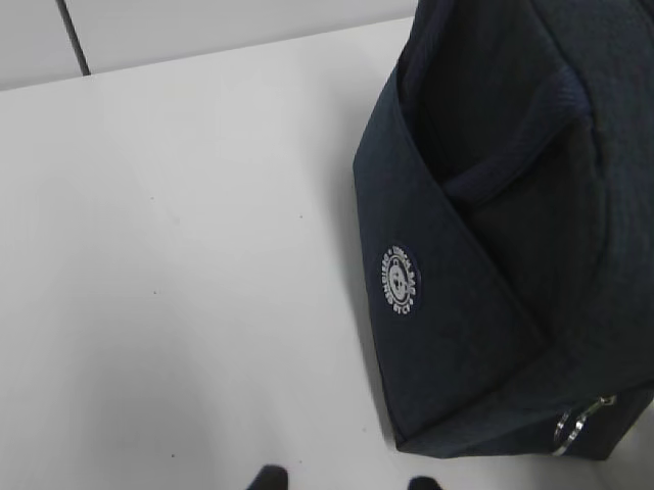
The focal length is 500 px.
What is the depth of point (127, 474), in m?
0.275
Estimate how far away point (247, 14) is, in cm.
44.1
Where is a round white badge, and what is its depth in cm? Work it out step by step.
Location: (398, 279)
Edges: (399, 246), (399, 313)
Apparent span = 313 - 246 = 67 px
Physical span ~ 3.6 cm
Distance from the camera = focal length * physical span / apparent span = 500 * 3.6 / 67 = 26.9 cm
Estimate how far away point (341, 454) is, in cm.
29.0
